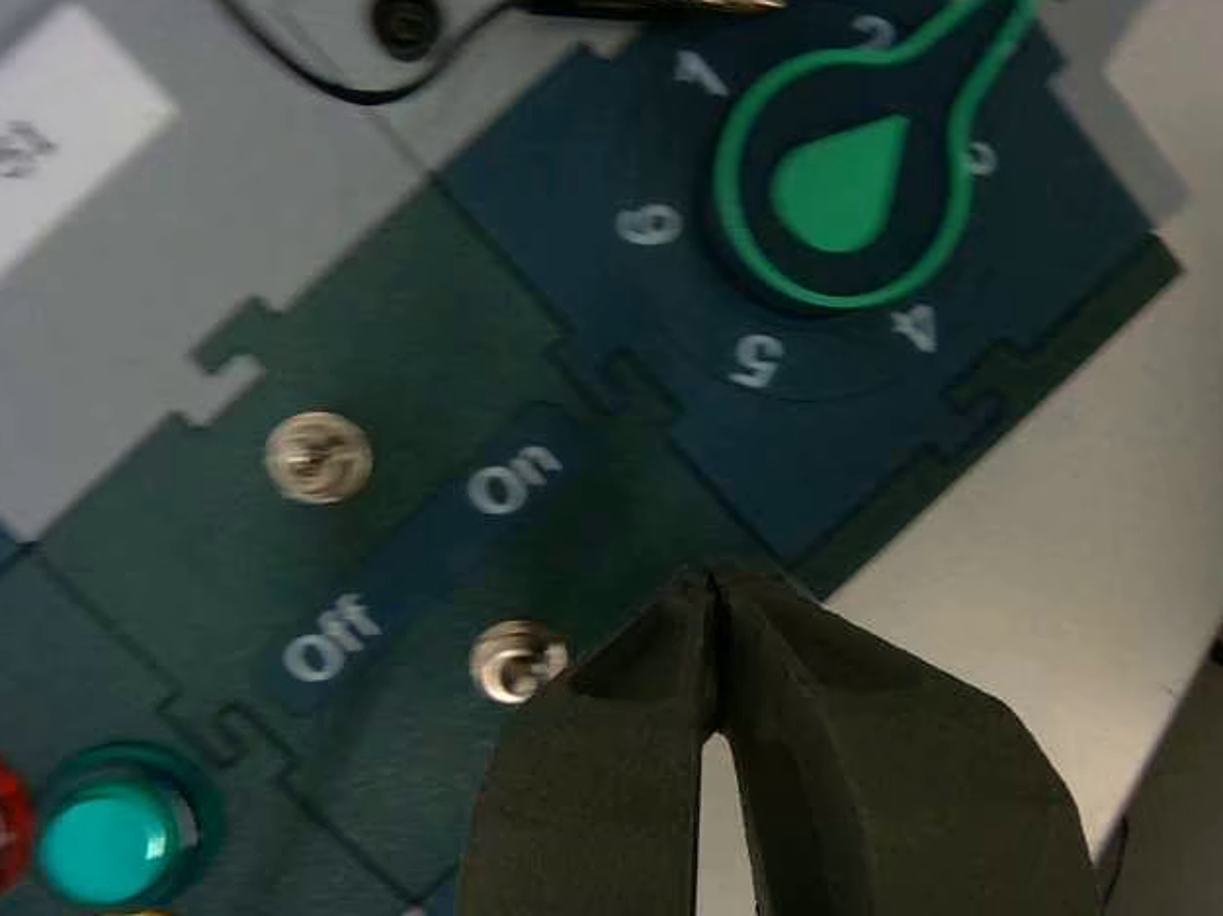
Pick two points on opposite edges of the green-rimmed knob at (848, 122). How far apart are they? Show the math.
Real size ≈ 3.9 cm
Opposite edges: (746, 90), (972, 162)
Apparent size = √((972 − 746)² + (162 − 90)²) = 237 px
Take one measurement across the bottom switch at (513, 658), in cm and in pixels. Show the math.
Real size ≈ 1.7 cm
Opposite edges: (480, 688), (546, 630)
Apparent size = √((546 − 480)² + (688 − 630)²) = 88 px
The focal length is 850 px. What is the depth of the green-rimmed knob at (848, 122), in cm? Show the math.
Distance = focal length × real size ÷ apparent size = 850 × 3.9 ÷ 237 = 14.0 cm
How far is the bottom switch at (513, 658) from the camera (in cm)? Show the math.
Distance = focal length × real size ÷ apparent size = 850 × 1.7 ÷ 88 = 16.4 cm
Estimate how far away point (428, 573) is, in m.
0.16
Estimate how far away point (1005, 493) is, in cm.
26.0
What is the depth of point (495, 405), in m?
0.16
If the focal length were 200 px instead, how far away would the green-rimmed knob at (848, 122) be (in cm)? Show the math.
Distance = focal length × real size ÷ apparent size = 200 × 3.9 ÷ 237 = 3.3 cm
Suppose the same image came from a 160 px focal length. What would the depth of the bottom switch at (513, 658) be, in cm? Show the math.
Distance = focal length × real size ÷ apparent size = 160 × 1.7 ÷ 88 = 3.1 cm
